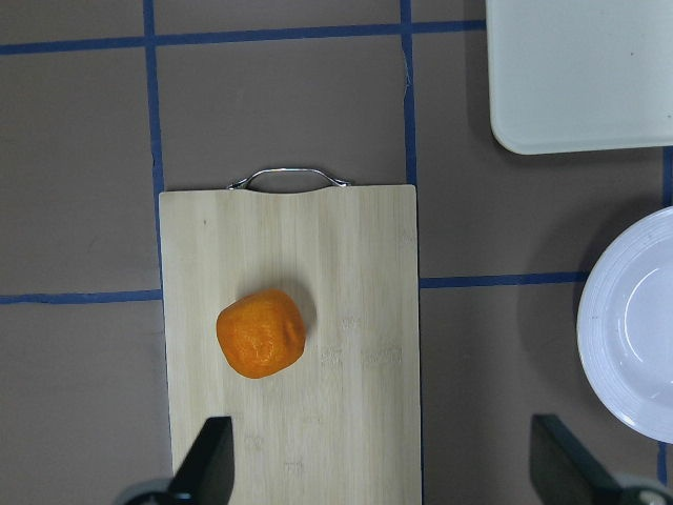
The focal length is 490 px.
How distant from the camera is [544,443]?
136mm

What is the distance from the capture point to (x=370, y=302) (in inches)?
17.89

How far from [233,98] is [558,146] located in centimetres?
30.3

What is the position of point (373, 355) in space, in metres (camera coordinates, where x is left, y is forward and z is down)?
(-0.031, 0.458, 0.097)

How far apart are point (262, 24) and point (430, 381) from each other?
37.0 cm

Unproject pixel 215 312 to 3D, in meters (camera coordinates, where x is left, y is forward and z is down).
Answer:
(0.119, 0.458, 0.058)

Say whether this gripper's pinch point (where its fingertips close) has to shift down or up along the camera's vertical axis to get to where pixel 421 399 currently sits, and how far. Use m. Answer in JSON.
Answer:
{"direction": "down", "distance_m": 0.084}

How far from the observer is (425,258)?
460 millimetres

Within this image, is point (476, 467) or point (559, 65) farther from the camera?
point (476, 467)

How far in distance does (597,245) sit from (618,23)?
7.95 inches

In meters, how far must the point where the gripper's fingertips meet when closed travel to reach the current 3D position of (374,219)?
0.303

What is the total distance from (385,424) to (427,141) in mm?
270

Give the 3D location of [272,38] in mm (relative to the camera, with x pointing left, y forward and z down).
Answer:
(63, 448, -196)

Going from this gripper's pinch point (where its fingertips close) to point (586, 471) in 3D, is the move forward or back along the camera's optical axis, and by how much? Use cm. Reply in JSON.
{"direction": "back", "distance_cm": 4.7}

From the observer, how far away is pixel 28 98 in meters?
0.456

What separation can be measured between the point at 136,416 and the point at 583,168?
0.489 m

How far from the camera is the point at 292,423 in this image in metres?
0.464

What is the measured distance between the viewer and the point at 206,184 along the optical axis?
45.8 cm

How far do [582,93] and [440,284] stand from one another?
8.56 inches

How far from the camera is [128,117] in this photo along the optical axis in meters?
0.455

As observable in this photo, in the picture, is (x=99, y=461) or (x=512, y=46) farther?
(x=99, y=461)

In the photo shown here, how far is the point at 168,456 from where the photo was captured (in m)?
0.480

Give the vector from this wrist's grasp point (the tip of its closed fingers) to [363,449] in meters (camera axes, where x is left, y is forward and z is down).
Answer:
(-0.009, 0.304, 0.131)

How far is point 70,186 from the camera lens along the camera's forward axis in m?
0.462
